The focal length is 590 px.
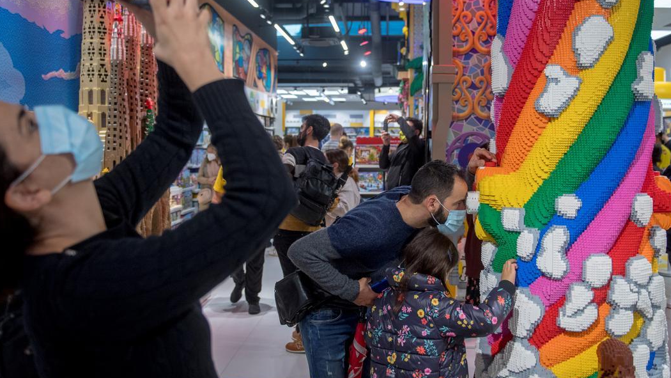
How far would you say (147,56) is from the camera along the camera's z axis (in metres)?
3.46

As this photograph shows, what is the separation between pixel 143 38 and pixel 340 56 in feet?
65.0

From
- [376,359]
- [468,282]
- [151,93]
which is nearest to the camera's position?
[376,359]

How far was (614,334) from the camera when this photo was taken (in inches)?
66.1

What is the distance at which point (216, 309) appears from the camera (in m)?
5.75

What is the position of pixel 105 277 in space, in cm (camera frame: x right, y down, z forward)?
(-32, 12, 82)

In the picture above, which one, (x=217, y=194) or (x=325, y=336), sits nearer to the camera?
(x=325, y=336)

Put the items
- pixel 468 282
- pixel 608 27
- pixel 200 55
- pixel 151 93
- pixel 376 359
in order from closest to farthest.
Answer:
pixel 200 55, pixel 608 27, pixel 376 359, pixel 151 93, pixel 468 282

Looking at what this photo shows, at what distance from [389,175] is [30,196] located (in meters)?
5.39

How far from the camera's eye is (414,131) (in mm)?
5846

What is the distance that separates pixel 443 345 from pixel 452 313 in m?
0.14

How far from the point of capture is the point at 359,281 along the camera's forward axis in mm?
2249

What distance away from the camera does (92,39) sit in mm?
3285

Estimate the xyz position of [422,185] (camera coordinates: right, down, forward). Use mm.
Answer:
(330, -14, 2215)

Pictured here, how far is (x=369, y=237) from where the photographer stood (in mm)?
2184

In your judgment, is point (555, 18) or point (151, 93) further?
point (151, 93)

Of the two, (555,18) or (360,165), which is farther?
(360,165)

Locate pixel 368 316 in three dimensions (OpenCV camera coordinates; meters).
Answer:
(0.13, 0.50, 2.28)

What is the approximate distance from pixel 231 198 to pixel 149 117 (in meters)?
2.78

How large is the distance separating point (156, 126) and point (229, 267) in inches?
18.4

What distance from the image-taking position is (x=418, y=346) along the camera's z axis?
2089mm

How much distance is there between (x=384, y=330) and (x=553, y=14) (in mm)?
1219

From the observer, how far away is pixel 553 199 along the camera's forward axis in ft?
5.53
